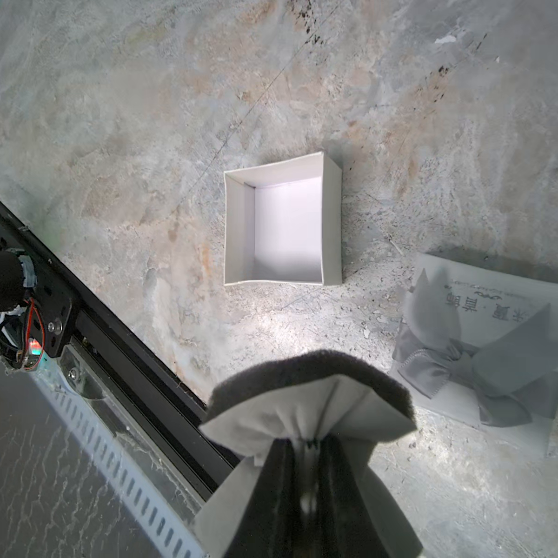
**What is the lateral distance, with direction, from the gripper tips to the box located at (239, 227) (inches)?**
Left by 1.8 inches.

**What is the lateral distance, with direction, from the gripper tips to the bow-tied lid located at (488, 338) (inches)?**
Right by 3.5 inches.

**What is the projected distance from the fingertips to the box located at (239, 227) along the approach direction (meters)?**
0.158 meters.

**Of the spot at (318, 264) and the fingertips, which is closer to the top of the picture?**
The spot at (318, 264).

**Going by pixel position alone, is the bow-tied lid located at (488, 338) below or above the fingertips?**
Above.

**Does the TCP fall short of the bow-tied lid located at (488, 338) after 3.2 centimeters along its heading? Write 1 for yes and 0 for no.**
1

